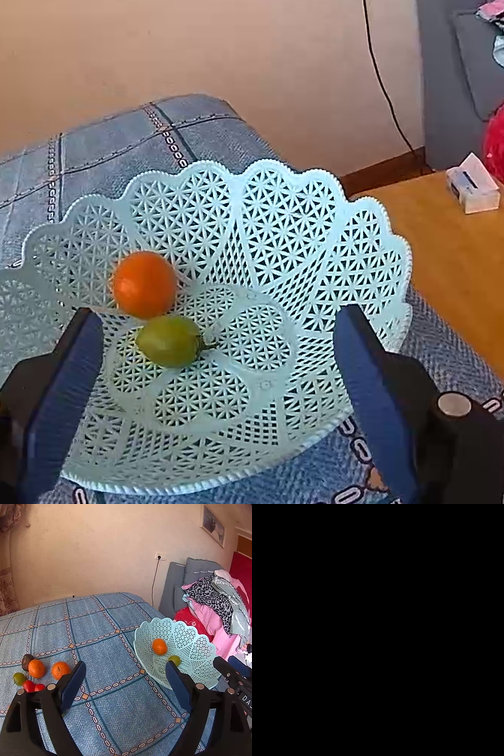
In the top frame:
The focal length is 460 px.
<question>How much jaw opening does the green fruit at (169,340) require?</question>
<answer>3.4 cm</answer>
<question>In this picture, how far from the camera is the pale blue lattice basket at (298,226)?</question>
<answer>27.3 cm</answer>
